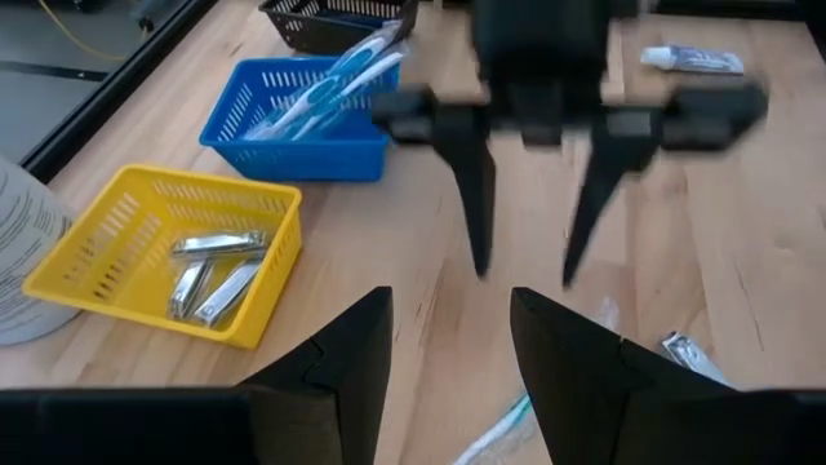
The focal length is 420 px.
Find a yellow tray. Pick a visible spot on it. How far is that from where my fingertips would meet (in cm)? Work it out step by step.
Where the fingertips would meet: at (455, 309), depth ≈ 11.0 cm
Yellow tray: at (107, 271), depth ≈ 31.0 cm
Ahead = object depth - fingertip depth = 31.0 - 11.0 = 20.0 cm
Right of the fingertips ≈ -24.2 cm
Down from the fingertips ≈ 0.8 cm
Distance = sqrt(ahead^2 + right^2 + down^2) = sqrt(20.0^2 + (-24.2)^2 + 0.8^2) = 31.4 cm
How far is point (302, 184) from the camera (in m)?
0.375
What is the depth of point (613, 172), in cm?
19.3
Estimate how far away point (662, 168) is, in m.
0.360
